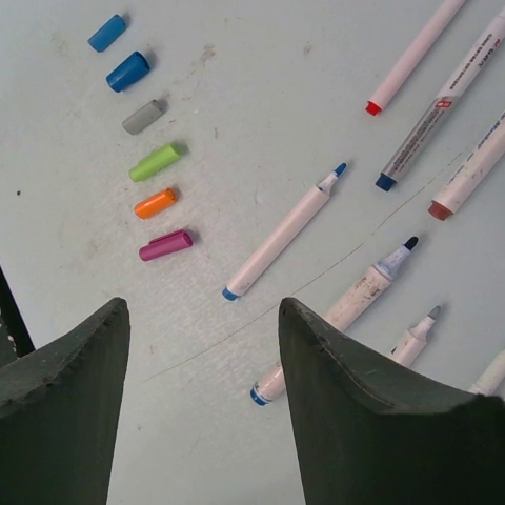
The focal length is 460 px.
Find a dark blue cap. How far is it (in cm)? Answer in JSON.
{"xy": [130, 71], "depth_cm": 33.0}
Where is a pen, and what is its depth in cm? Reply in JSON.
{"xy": [478, 57], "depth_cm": 23.0}
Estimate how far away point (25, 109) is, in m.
0.400
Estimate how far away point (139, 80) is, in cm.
34.1
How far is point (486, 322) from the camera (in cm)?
23.7
